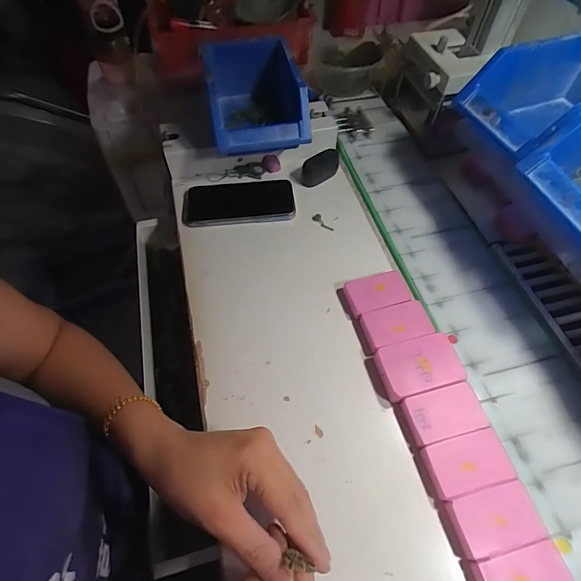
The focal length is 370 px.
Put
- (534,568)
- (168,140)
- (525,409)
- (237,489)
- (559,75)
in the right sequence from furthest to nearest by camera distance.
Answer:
(168,140), (559,75), (525,409), (534,568), (237,489)

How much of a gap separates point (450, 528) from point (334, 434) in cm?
12.0

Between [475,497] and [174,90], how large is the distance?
31.31 inches

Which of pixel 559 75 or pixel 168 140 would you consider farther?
pixel 168 140

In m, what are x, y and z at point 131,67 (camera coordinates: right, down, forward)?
(-0.345, -0.482, 0.806)

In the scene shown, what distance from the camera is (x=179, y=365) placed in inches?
19.04

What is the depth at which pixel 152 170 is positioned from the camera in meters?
0.742

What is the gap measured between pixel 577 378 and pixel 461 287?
0.473 ft

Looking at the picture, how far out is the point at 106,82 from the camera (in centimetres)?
86.7

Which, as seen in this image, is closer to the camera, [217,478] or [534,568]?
[217,478]

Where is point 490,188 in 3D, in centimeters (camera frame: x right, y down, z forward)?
(27.7, -14.0, 51.5)

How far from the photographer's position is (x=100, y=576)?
0.322 metres

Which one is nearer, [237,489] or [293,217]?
[237,489]

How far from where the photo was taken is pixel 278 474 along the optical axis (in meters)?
0.253

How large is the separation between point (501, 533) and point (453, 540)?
38 mm

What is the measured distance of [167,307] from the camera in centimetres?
54.3

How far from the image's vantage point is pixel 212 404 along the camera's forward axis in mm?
372

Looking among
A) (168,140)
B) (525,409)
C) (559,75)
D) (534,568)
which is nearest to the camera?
(534,568)

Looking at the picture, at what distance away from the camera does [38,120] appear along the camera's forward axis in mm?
1009

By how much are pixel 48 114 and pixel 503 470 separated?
123.0 cm

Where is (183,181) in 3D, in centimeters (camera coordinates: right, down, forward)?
(-15.7, -15.9, 54.4)

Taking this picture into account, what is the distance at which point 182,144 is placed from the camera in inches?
20.87

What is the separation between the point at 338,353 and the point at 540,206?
0.318 meters
